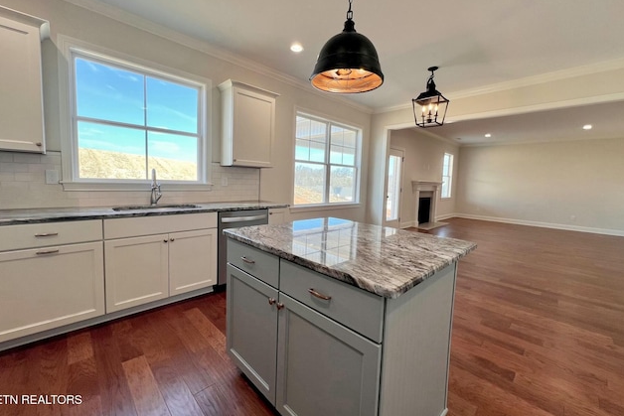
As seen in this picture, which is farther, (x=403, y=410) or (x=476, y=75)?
(x=476, y=75)

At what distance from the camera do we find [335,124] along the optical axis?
4.91 m

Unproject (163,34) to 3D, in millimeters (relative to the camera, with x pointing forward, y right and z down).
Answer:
(2794, -1567, -1834)

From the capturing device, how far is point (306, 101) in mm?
4301

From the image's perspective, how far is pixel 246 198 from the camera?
3664 millimetres

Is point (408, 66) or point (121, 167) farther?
point (408, 66)

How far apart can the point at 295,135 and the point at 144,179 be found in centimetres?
222

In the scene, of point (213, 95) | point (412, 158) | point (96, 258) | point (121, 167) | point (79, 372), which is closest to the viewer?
point (79, 372)

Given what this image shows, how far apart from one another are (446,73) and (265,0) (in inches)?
104

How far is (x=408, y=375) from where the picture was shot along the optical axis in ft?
3.55

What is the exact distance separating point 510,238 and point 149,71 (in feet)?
25.1

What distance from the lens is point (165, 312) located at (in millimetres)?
2465

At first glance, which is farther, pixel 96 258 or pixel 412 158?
pixel 412 158

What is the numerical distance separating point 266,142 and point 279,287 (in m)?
2.53

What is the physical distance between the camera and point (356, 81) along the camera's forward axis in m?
1.77

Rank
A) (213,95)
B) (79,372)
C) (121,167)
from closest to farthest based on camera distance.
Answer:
(79,372)
(121,167)
(213,95)

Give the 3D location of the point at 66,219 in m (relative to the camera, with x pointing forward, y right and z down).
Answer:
(1.92, -1.78, 0.09)

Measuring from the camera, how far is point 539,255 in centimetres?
493

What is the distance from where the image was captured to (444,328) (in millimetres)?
1324

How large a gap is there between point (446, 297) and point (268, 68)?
11.7ft

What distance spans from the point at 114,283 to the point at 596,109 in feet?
25.5

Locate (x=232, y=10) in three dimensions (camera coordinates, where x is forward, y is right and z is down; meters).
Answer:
(2.47, -0.74, -1.84)

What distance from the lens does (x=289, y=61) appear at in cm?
346
